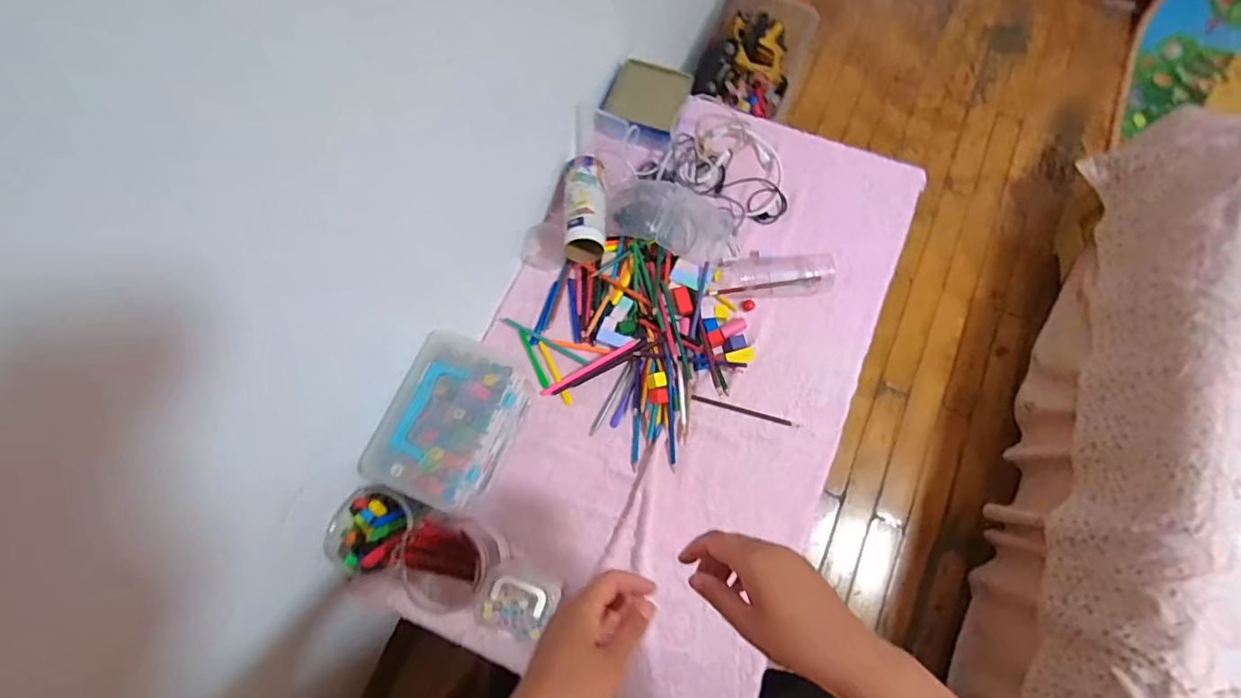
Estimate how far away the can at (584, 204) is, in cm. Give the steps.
Edge pixels: (585, 155), (584, 265)
Real size ~ 17.2 cm
Apparent size = sqrt((585 - 584)**2 + (265 - 155)**2) = 110 px
Focal length ~ 530 px
Depth = focal length * real size / apparent size = 530 * 17.2 / 110 = 82.9 cm
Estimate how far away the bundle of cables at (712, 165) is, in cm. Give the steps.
Edge pixels: (642, 164), (781, 217)
Real size ~ 24.5 cm
Apparent size = sqrt((781 - 642)**2 + (217 - 164)**2) = 149 px
Depth = focal length * real size / apparent size = 530 * 24.5 / 149 = 87.1 cm
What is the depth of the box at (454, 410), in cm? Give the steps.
Edge pixels: (491, 349), (409, 496)
Real size ~ 22.2 cm
Apparent size = sqrt((491 - 409)**2 + (496 - 349)**2) = 168 px
Depth = focal length * real size / apparent size = 530 * 22.2 / 168 = 70.0 cm
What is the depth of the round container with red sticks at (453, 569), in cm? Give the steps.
Edge pixels: (474, 521), (413, 605)
Real size ~ 12.7 cm
Apparent size = sqrt((474 - 413)**2 + (605 - 521)**2) = 104 px
Depth = focal length * real size / apparent size = 530 * 12.7 / 104 = 64.7 cm
